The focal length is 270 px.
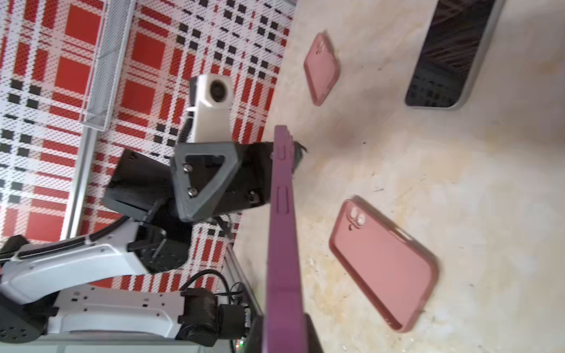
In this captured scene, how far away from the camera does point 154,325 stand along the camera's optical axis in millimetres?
468

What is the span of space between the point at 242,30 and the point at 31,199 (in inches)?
26.88

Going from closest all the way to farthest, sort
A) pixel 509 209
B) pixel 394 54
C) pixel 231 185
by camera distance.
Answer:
pixel 509 209 < pixel 231 185 < pixel 394 54

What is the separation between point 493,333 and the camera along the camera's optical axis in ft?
0.634

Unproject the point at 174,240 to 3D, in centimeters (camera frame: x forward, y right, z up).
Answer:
(34.7, -13.8, -7.7)

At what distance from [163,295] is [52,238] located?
1.383 ft

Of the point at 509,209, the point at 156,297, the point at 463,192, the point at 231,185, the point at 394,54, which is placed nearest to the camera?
the point at 509,209

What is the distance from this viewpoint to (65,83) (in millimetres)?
653

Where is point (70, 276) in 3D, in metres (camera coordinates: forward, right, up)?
(0.369, -0.290, -0.128)

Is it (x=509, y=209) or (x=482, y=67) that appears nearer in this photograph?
(x=509, y=209)

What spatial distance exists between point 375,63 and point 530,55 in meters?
0.193

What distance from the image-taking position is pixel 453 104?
25.5cm

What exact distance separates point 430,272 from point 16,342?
56.3 centimetres

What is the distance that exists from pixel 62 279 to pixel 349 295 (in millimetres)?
386

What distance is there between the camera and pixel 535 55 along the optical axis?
21.0 centimetres

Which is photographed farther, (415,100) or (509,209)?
(415,100)

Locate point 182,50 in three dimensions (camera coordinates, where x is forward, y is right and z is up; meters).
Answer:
(0.746, -0.271, 0.318)

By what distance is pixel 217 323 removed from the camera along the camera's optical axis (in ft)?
1.711

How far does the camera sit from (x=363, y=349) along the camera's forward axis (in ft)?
0.966

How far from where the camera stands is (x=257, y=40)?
81.3cm

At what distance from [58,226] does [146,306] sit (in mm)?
410

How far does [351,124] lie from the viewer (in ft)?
1.334

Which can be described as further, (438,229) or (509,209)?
(438,229)
